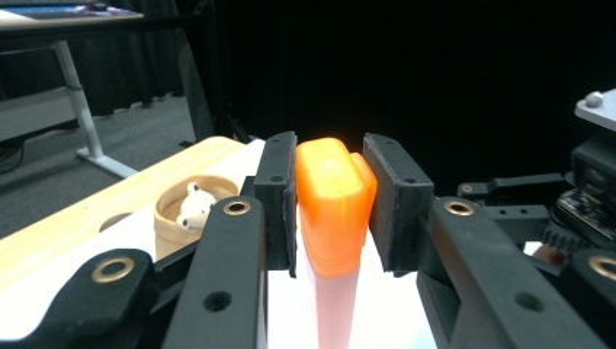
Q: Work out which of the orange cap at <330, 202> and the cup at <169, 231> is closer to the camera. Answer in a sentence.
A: Of the orange cap at <330, 202> and the cup at <169, 231>, the one in front from the camera's view is the orange cap.
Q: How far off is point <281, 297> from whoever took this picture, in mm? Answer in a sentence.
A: The camera sees point <281, 297> at a depth of 285 millimetres.
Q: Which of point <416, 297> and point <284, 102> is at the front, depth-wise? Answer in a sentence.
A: Of point <416, 297> and point <284, 102>, the shallower in depth is point <416, 297>.
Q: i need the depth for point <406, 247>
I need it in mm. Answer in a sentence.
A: Seen from the camera, point <406, 247> lies at a depth of 89 millimetres.
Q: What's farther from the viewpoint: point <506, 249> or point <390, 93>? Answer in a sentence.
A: Of point <506, 249> and point <390, 93>, the more remote from the camera is point <390, 93>.
